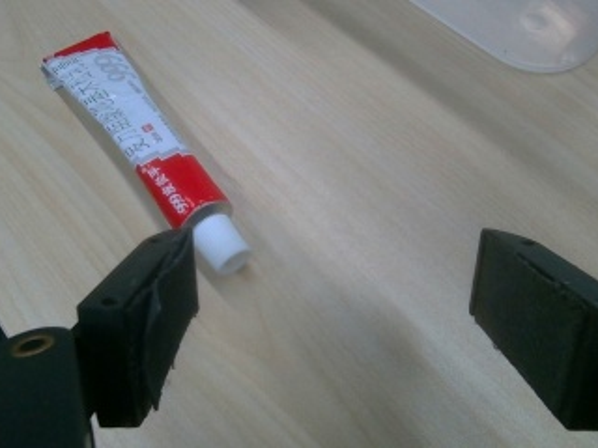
Input: Range to the box at pixel (539, 30)?
Output: 0.183 m.
Input: What distance separates the tube at pixel (133, 131) from the camera?
Output: Somewhere near 0.141 m.
Input: Can you tell how far point (492, 351) is from the camera?
Output: It's about 0.129 m away.
Input: How far off is point (453, 426) from whoever took this picture?
Output: 0.120 m, roughly.
Input: Which one's nearer, point (557, 47) or point (391, 288)?
Output: The nearer one is point (391, 288).
Input: How much distance separates the camera from point (103, 21)?
Output: I'd estimate 0.189 m.
Input: So is point (281, 118) further from the camera than 0.08 m, would you say?
Output: yep
Input: Let me know the depth of point (372, 47).
Output: Close to 0.180 m.
